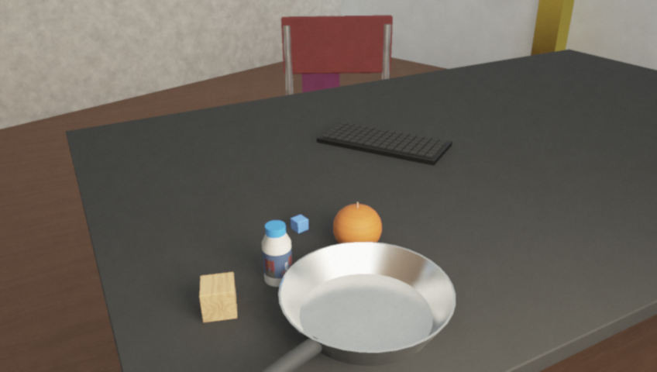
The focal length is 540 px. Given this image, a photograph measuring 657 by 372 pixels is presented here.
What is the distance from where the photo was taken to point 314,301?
786 millimetres

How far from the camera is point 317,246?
0.921 meters

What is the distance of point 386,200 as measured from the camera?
1066mm

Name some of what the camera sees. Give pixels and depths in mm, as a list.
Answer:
- cube [218, 297]: 739 mm
- pan [363, 304]: 777 mm
- bottle [276, 253]: 797 mm
- keyboard [386, 142]: 1285 mm

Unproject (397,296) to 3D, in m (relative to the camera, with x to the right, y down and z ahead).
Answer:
(0.100, 0.161, 0.793)

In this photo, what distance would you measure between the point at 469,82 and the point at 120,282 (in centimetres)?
132.5

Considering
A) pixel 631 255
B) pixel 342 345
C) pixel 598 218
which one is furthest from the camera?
pixel 598 218

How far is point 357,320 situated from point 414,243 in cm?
22.5

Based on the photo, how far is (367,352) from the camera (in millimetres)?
637

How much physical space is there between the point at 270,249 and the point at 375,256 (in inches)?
6.52

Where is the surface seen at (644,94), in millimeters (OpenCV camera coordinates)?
(956, -276, 1644)

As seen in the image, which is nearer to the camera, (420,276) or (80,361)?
(420,276)

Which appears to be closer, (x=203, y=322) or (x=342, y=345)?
(x=342, y=345)

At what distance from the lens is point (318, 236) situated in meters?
0.950

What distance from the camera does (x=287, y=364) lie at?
61.1cm

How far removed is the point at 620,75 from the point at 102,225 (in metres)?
1.697

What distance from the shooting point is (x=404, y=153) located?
1.238 meters

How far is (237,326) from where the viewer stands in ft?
2.446
